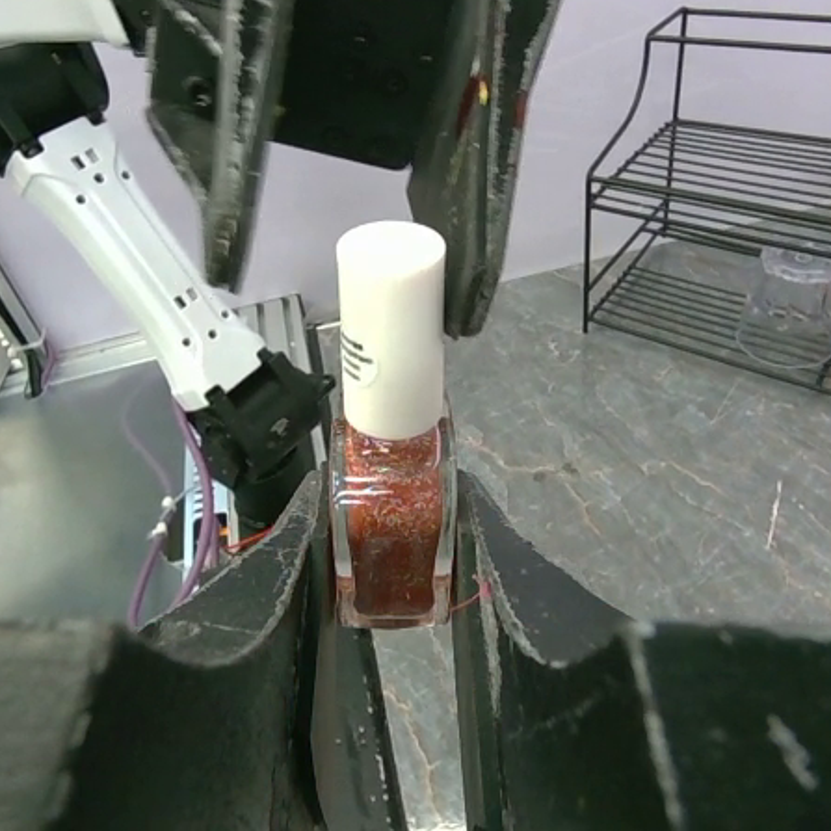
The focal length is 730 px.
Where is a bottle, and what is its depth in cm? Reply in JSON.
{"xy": [395, 473], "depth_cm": 11.2}
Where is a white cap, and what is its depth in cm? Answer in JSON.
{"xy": [389, 259], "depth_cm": 9.7}
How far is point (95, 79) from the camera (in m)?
0.451
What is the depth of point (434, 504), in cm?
11.2
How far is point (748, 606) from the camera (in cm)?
48.5
